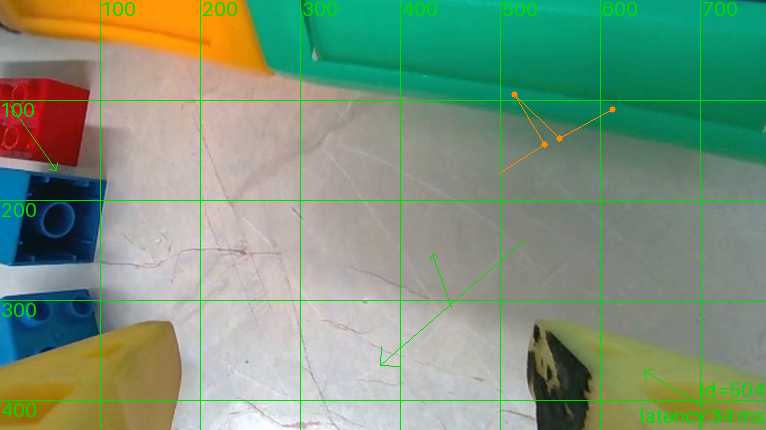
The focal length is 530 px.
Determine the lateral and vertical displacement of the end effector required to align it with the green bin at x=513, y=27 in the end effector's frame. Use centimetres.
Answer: Right by 3.0 cm and up by 4.9 cm
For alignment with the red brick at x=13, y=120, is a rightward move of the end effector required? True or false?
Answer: False
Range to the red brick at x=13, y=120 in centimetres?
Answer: Around 20.3 cm
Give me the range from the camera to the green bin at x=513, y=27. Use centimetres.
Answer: Around 10.0 cm
